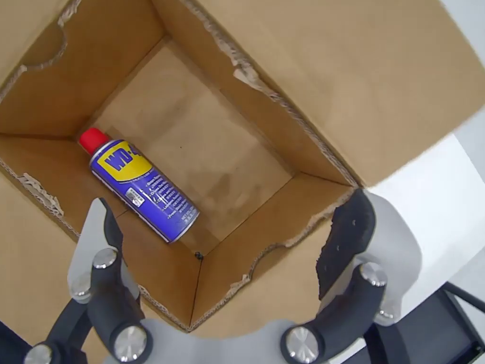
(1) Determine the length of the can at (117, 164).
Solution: 195 millimetres, roughly.
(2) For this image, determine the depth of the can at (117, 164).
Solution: About 298 millimetres.
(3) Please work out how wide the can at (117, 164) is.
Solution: About 61 millimetres across.
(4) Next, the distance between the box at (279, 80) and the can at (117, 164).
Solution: They're about 227 millimetres apart.
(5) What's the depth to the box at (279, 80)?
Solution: Looks like 186 millimetres.
